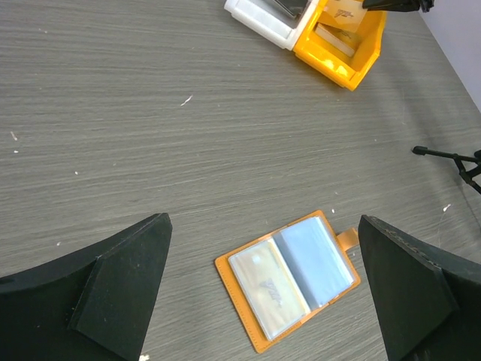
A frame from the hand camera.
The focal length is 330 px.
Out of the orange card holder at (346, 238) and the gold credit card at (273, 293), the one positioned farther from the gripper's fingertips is the orange card holder.
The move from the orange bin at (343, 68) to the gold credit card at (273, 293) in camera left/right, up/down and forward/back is 11.4 cm left, 30.0 cm down and 16.7 cm back.
